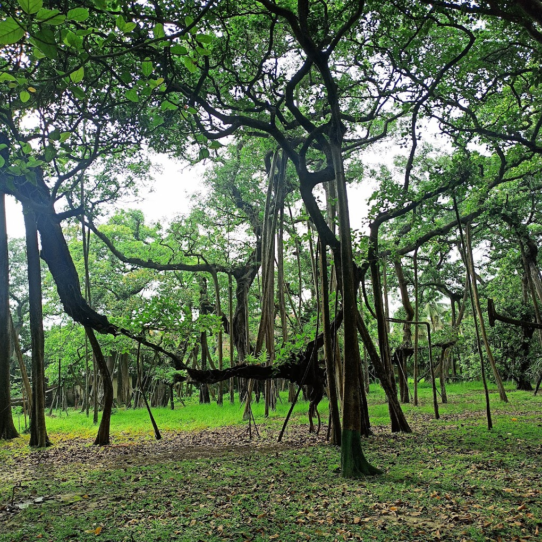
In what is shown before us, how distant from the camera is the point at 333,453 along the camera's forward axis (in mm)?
5395

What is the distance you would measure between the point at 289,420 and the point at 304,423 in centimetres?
57

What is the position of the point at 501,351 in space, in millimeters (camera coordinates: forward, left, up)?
(13469, -7264, -2533)

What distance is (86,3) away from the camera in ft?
12.2

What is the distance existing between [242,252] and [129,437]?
281 inches

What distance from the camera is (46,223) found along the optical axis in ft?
24.9

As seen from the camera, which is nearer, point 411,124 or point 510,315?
point 411,124

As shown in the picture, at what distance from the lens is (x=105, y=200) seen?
34.5 feet

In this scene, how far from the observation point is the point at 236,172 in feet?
41.7

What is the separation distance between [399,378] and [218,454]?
7.46 m

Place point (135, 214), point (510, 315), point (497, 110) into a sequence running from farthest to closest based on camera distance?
1. point (135, 214)
2. point (510, 315)
3. point (497, 110)

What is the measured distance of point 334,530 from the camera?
288 cm

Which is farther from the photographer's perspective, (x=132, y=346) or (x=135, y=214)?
(x=135, y=214)

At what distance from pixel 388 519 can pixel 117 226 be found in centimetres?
1538

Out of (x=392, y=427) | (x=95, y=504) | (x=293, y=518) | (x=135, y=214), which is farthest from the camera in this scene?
(x=135, y=214)

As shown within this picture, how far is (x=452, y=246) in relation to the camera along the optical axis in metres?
14.3

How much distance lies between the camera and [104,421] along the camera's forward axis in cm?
774

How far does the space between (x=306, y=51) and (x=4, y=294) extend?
7600 mm

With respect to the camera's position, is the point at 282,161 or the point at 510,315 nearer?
the point at 282,161

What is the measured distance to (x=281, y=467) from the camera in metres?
4.84

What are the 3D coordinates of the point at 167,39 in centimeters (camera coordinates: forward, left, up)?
(171, 42, 93)

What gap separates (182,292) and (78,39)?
14381 millimetres

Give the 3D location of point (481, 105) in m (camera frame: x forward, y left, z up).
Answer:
(7.54, -3.71, 2.92)
